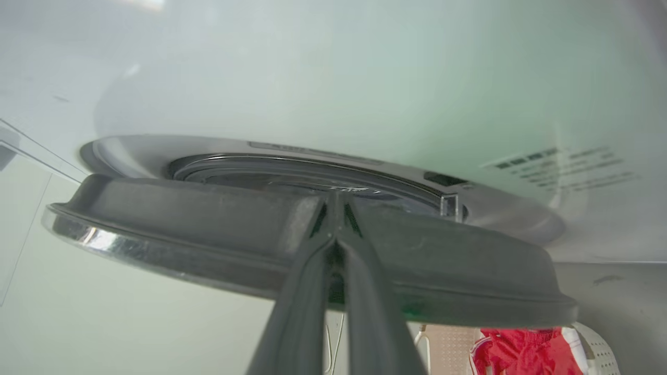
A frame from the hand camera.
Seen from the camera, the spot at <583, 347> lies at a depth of 32.5 cm.
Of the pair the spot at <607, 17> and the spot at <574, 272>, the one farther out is the spot at <574, 272>.
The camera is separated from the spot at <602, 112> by 6.9 cm.
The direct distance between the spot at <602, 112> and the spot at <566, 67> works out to 2.5 cm.
